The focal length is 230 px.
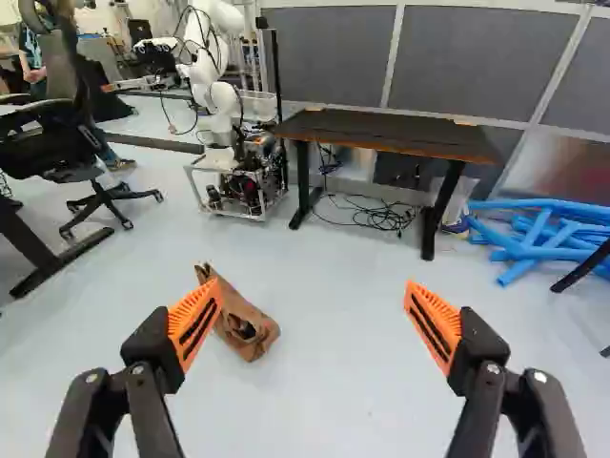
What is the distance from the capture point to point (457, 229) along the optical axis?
1515 mm

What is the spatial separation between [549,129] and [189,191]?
2560 mm

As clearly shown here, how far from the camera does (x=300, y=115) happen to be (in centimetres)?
142.2

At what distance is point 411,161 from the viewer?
5.282ft

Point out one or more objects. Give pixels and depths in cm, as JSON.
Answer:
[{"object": "floor", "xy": [330, 381], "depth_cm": 88.8}, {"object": "brown bag", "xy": [246, 319], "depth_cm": 75.0}]

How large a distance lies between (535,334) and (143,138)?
4.053 metres

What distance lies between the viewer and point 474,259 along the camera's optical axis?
1381 millimetres

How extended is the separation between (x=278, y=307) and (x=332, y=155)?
110.0cm

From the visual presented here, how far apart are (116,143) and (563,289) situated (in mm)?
4405

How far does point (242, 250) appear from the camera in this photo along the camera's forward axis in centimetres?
142.2

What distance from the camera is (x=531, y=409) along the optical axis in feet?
0.303

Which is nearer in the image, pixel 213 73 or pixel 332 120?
pixel 213 73

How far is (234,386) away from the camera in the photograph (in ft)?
2.835

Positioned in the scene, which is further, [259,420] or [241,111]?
[241,111]

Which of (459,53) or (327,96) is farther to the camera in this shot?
(327,96)

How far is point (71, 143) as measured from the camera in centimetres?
111.9

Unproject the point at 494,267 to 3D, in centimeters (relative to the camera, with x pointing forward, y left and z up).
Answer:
(132.8, -106.8, -16.9)

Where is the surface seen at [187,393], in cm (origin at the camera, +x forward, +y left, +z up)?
(84.4, 47.6, -58.2)
